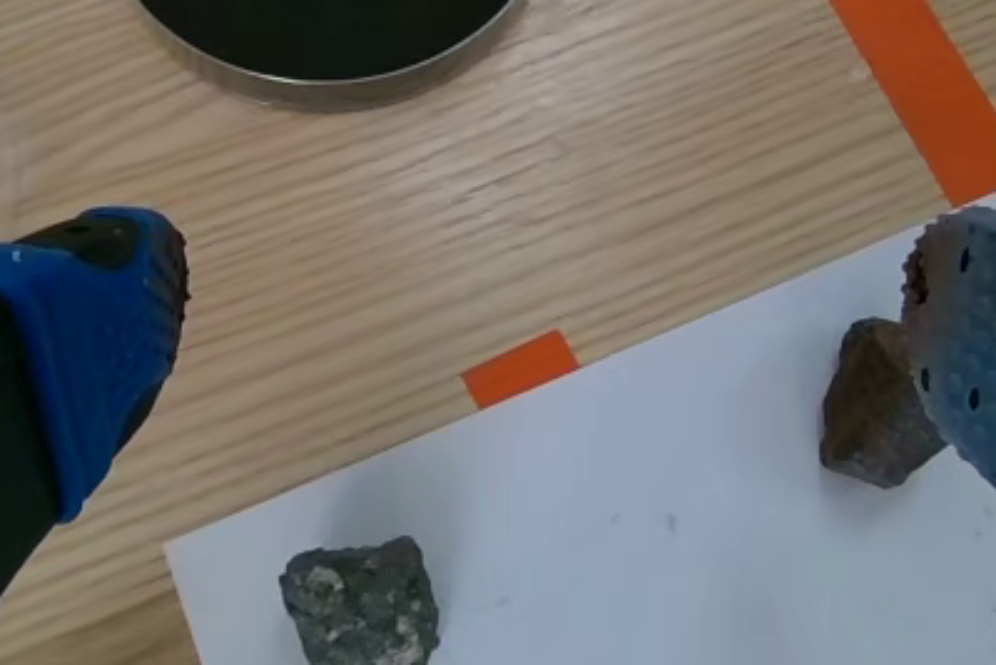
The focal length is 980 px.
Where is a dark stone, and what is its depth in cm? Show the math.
Position in the image: (364, 621)
Edge pixels: (299, 642), (436, 604)
Size in the image = √((436 - 299)² + (642 - 604)²) = 142 px
True size ≈ 2.1 cm
Depth = focal length · true size / size in the image = 980 · 2.1 / 142 = 14.5 cm
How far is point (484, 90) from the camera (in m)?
0.191
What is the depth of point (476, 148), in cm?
18.7
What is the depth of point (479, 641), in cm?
15.8
